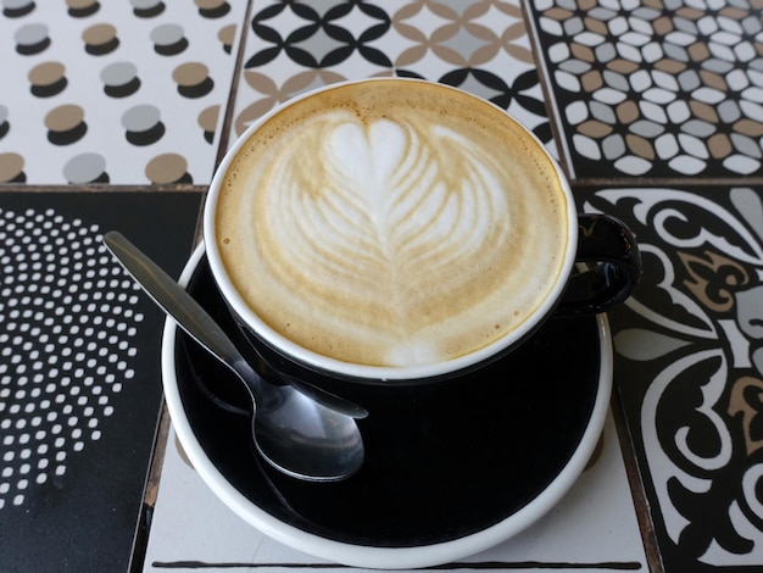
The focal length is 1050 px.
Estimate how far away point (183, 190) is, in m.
0.421
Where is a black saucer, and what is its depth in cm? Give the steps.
Position in the image: (412, 441)
Edge pixels: (185, 449), (599, 434)
Apparent span = √((599 - 185)² + (449 - 434)²) = 414 px
Physical span ≈ 12.9 cm
Distance from the camera = focal length · physical span / apparent span = 1050 · 12.9 / 414 = 32.7 cm
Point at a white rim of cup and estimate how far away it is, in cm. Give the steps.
Position in the image: (379, 370)
Edge pixels: (207, 252), (562, 289)
Apparent span = √((562 - 207)² + (289 - 252)²) = 357 px
Physical span ≈ 10.3 cm
Distance from the camera = focal length · physical span / apparent span = 1050 · 10.3 / 357 = 30.3 cm
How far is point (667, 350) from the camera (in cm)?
37.8
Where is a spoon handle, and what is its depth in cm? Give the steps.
Position in the image: (173, 299)
Edge pixels: (106, 233), (239, 363)
Apparent span = √((239 - 106)² + (363 - 233)²) = 186 px
Physical span ≈ 6.2 cm
Distance from the camera = focal length · physical span / apparent span = 1050 · 6.2 / 186 = 35.0 cm
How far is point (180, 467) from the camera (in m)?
0.347
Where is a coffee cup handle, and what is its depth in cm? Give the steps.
Position in the image: (602, 266)
Edge pixels: (586, 313), (617, 220)
Apparent span = √((617 - 586)² + (313 - 220)²) = 98 px
Physical span ≈ 3.1 cm
Distance from the camera = focal length · physical span / apparent span = 1050 · 3.1 / 98 = 33.2 cm
